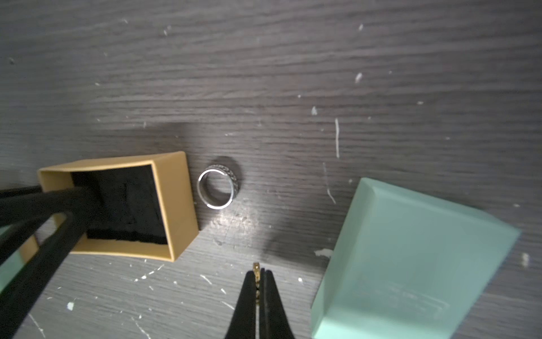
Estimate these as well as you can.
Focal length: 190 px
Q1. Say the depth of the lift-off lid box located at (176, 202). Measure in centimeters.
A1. I'd say 10 centimeters.

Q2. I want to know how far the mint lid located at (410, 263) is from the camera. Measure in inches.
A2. That's 3 inches.

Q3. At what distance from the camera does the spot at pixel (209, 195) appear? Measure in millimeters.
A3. I'd estimate 112 millimeters.

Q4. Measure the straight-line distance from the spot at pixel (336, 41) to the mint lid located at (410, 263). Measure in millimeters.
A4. About 91 millimeters, straight-line.

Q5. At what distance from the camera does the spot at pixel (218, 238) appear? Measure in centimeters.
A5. About 12 centimeters from the camera.

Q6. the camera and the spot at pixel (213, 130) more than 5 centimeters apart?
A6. yes

